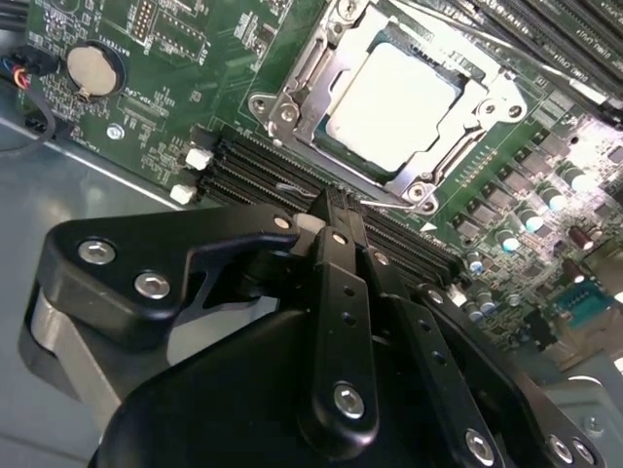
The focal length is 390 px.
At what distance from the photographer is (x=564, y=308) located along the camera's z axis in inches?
8.58

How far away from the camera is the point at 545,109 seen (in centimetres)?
16.1

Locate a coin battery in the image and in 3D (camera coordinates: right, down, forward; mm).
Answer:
[92, 70], at (-89, -67, 158)

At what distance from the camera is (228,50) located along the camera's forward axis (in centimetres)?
15.6

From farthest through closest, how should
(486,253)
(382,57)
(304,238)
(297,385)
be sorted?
(486,253)
(382,57)
(304,238)
(297,385)

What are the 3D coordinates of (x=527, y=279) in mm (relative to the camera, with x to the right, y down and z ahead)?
(121, 26, 213)

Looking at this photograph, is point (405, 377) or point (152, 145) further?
point (152, 145)

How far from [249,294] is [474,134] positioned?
0.395ft

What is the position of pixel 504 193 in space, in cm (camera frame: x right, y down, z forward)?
(9.0, -1.8, 17.8)

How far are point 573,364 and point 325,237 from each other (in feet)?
0.60

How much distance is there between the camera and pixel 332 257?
10.6 centimetres

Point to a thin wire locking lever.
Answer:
(389, 203)

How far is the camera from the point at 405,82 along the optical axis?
15.1cm

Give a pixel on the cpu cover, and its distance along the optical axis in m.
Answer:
(292, 93), 0.159 m

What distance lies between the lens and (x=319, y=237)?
0.381 ft

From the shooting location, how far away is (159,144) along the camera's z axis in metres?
0.18

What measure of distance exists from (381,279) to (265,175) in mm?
93

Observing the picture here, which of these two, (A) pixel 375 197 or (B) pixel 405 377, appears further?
(A) pixel 375 197

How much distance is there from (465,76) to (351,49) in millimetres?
47

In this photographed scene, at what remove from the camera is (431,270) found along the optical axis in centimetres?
21.0

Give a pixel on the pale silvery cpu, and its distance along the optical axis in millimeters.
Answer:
(389, 102), 156 millimeters
